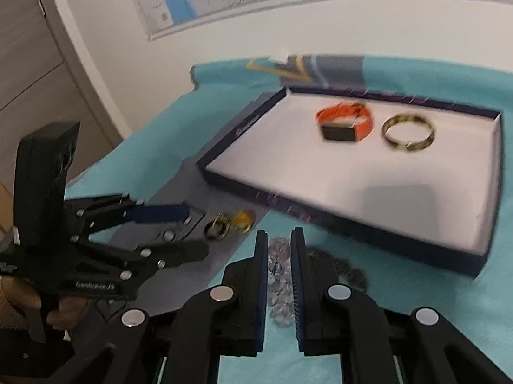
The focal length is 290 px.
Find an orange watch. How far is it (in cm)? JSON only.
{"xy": [333, 131], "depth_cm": 31.2}
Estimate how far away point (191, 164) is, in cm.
37.7
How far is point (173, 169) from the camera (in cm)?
38.4
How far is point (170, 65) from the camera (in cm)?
74.5
